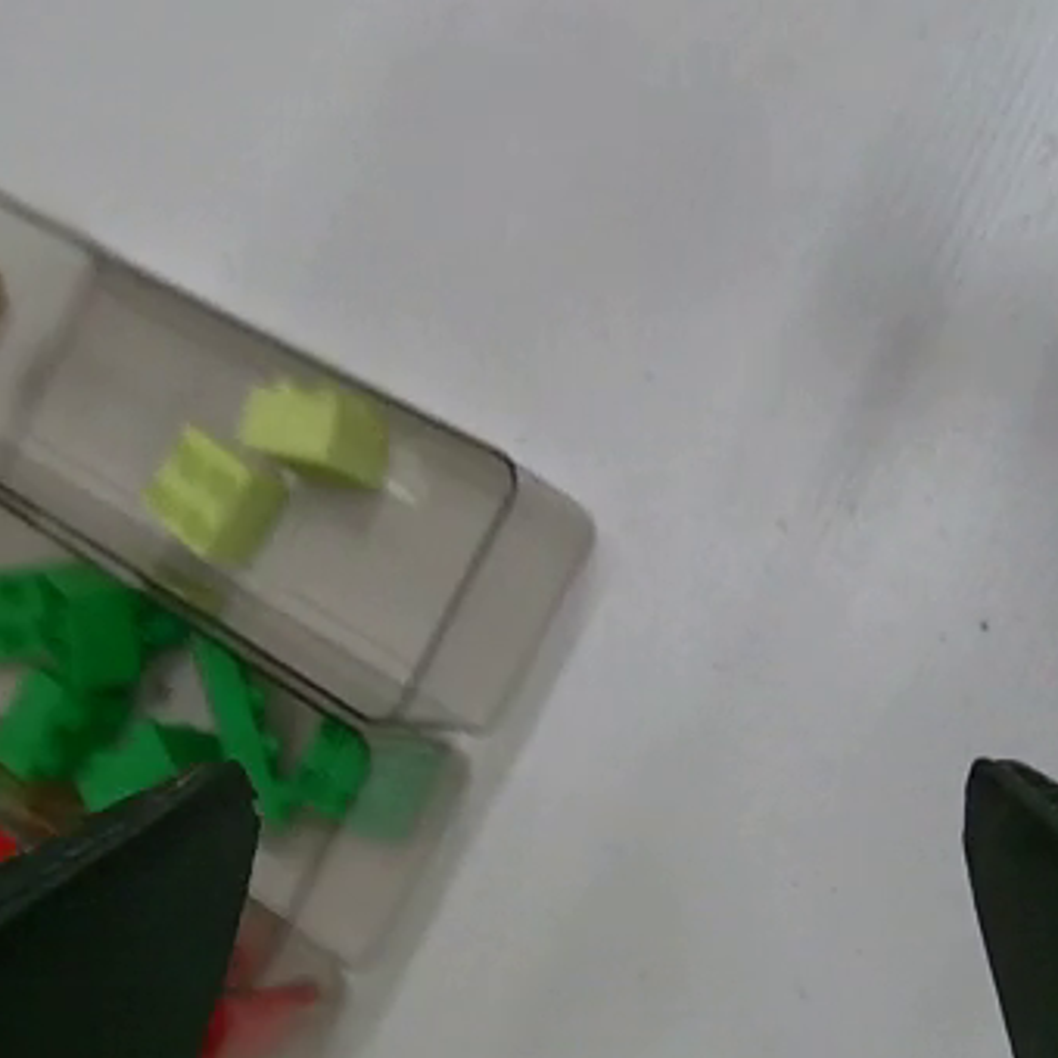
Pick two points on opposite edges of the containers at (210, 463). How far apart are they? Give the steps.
Real size ≈ 9.1 cm
Edge pixels: (149, 585), (273, 341)
Size in the image = √((273 - 149)² + (585 - 341)²) = 274 px
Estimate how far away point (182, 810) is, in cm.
12.9
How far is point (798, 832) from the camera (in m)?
0.335
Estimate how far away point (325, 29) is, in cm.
41.5
